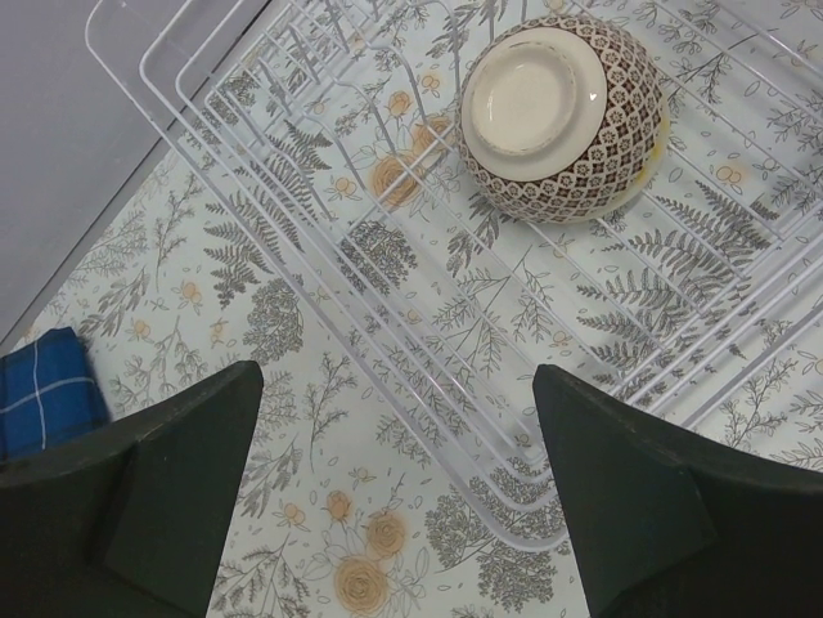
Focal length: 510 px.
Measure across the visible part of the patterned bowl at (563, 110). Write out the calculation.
True size ≈ 10.9 cm
Edges: (458, 145), (663, 93)
Size in pixels = √((663 - 458)² + (145 - 93)²) = 211 px
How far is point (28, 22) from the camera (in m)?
0.329
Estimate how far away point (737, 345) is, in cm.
29.4
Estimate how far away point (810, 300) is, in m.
0.286
